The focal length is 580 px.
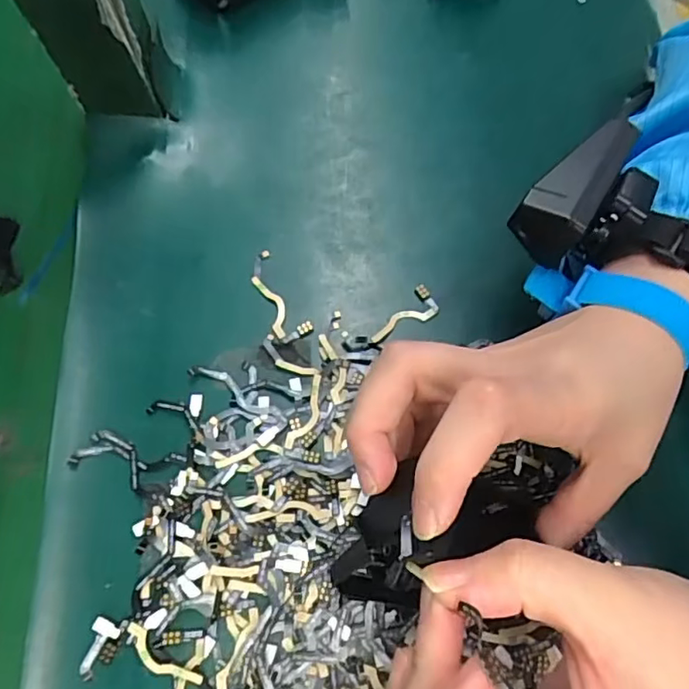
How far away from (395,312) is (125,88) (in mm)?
183

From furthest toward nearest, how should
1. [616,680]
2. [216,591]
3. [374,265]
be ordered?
[374,265] > [216,591] > [616,680]

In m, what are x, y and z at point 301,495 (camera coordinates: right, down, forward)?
(-0.019, 0.068, 0.261)

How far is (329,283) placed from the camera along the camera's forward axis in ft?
1.008

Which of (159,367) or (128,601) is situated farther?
(159,367)

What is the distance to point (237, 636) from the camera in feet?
0.789

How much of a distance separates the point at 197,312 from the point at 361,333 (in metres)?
0.084

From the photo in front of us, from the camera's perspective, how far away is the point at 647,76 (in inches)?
14.66

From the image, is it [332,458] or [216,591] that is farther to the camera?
[332,458]

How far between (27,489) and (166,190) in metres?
0.166

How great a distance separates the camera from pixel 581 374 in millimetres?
195

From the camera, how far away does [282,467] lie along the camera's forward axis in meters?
0.267

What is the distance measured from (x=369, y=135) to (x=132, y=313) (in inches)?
6.63

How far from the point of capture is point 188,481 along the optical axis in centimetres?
26.3

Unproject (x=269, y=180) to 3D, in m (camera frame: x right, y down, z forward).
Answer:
(-0.041, -0.092, 0.336)

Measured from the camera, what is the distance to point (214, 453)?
0.884 ft

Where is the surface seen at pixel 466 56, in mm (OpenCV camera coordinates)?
(80, -185, 372)

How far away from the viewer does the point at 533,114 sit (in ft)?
1.186

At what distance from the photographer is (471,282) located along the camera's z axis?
309 mm

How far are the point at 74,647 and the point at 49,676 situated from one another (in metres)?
0.013

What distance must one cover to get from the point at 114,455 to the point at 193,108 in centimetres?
20.3

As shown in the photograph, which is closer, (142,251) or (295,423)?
(295,423)

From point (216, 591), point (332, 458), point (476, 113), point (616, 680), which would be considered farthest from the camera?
point (476, 113)
